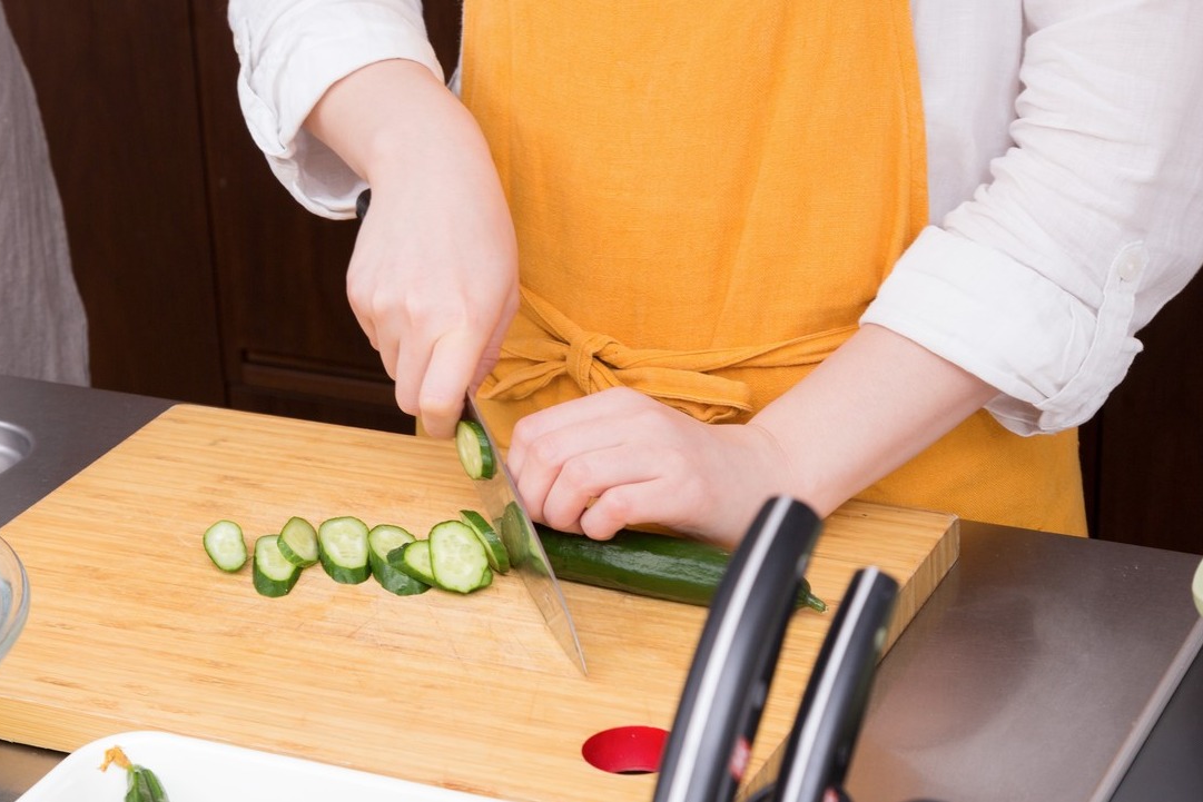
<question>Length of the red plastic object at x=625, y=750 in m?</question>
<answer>0.035 metres</answer>
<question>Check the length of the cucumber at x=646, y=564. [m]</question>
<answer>0.139 metres</answer>
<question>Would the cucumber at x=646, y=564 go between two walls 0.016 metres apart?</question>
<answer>no</answer>
